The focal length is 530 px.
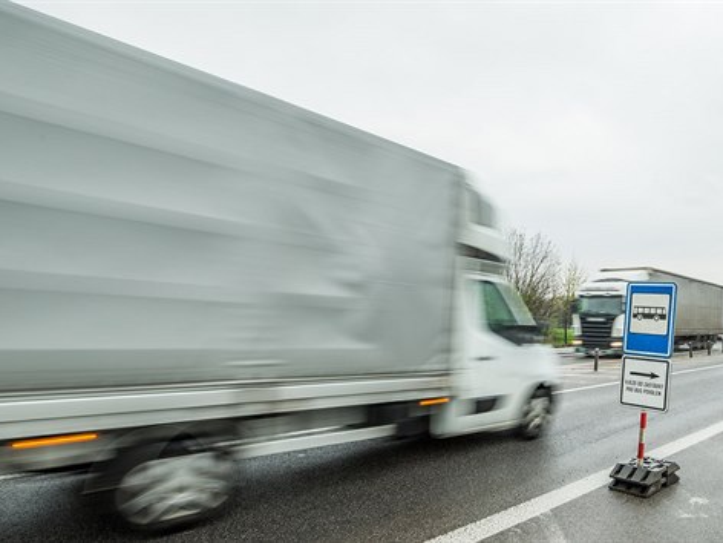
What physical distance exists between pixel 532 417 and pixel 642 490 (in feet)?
5.71

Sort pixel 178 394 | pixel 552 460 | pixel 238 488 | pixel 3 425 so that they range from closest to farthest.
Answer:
pixel 3 425 < pixel 178 394 < pixel 238 488 < pixel 552 460

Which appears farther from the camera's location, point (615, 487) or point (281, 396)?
point (615, 487)

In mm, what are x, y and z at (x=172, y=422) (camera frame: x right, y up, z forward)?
(-1175, -947, 3442)

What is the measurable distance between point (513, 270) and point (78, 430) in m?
26.9

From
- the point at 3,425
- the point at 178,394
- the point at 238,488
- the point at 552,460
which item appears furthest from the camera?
the point at 552,460

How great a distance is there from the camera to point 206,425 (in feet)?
12.1

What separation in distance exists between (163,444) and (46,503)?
154cm

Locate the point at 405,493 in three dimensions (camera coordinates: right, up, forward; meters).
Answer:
(0.39, -1.93, 4.59)

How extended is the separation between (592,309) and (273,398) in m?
20.0

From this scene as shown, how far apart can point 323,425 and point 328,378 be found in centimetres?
45

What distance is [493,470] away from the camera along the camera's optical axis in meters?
5.24

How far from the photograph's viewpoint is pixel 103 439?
3311mm

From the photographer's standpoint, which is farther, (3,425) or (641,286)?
(641,286)

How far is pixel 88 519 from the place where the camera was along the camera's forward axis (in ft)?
13.0

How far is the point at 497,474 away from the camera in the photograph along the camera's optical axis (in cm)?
509

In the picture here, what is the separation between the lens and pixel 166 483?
11.9 feet

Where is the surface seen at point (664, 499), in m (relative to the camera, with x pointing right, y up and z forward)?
(2.70, -2.03, 4.50)

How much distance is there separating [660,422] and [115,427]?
25.2ft

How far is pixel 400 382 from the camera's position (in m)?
4.62

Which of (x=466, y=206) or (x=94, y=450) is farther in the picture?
(x=466, y=206)

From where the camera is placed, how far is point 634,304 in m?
5.05

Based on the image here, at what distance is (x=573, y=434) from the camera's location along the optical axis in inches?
268
